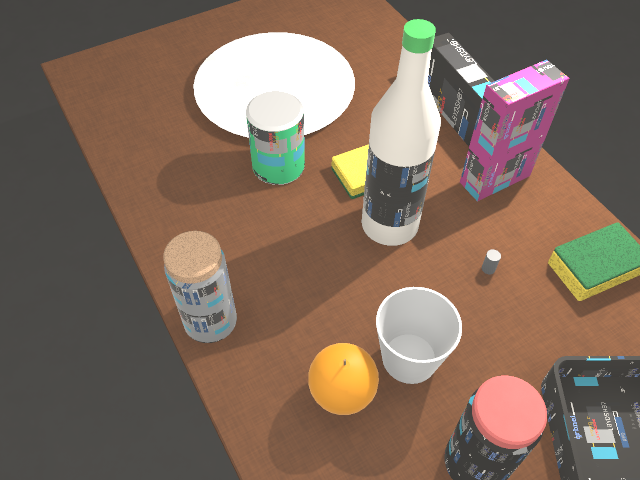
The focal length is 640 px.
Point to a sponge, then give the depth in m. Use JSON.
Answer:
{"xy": [597, 261], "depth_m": 0.775}

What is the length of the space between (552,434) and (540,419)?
163mm

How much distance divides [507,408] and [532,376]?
196 mm

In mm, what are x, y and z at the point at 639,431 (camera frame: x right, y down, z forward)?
(341, 204, 683)

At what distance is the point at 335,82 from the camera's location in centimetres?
99.9

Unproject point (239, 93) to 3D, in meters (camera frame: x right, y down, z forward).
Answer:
(-0.125, -0.227, 0.993)

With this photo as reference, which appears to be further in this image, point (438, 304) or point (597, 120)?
point (597, 120)

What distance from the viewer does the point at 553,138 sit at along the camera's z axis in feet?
6.272

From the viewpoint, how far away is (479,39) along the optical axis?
2.188 metres

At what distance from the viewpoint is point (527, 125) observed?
790mm

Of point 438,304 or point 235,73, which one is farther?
point 235,73

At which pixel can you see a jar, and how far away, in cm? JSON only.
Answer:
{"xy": [200, 285], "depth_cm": 64.4}

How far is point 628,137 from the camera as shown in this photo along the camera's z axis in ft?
6.285

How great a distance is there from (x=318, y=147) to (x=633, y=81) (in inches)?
61.64

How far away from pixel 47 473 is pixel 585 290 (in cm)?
113.4

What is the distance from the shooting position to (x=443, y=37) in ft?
3.071

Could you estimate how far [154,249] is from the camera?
0.823m

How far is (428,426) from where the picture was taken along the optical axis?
689 mm
